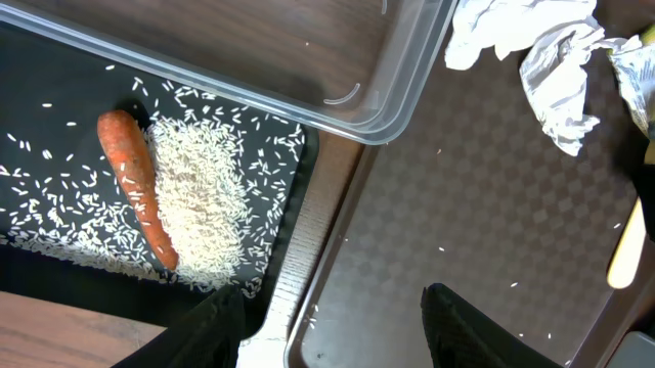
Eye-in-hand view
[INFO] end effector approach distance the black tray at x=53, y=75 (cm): 18.0
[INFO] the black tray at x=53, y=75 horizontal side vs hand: left
